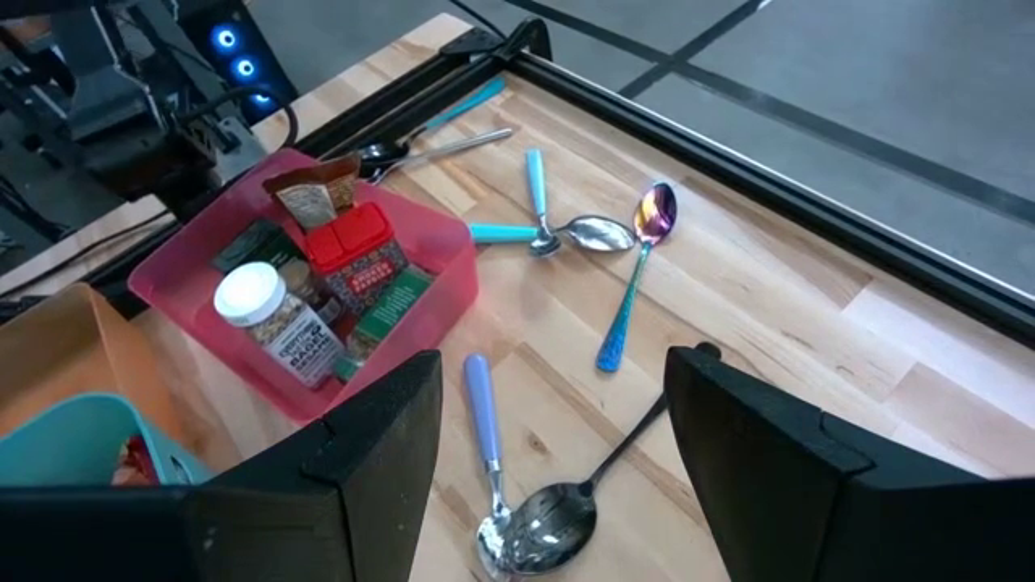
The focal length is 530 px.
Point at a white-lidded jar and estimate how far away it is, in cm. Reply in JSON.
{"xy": [256, 306], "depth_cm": 33.8}
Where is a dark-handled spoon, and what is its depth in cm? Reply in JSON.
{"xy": [547, 534], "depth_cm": 31.2}
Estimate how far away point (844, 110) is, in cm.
169.3
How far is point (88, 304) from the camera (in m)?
0.460
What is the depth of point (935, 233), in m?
1.377
